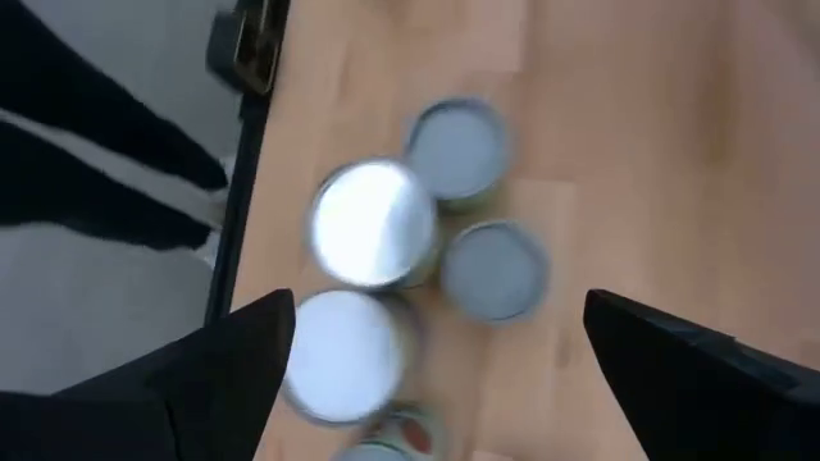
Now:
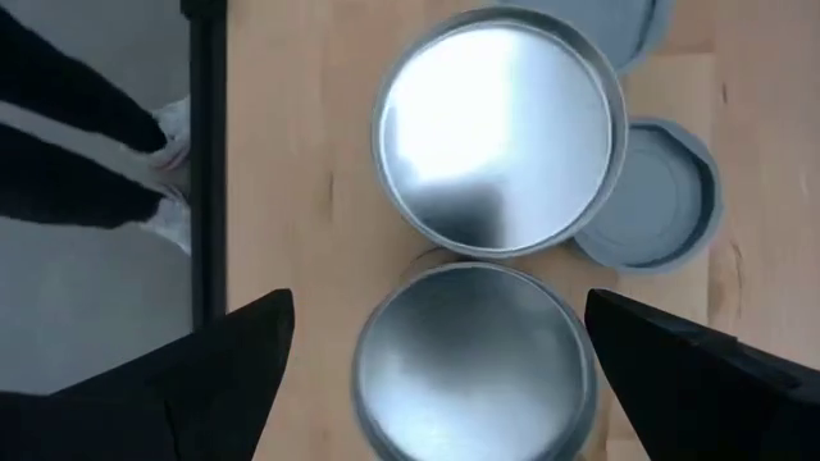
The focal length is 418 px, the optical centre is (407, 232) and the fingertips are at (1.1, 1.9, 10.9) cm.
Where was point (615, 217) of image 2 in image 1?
[480, 281]
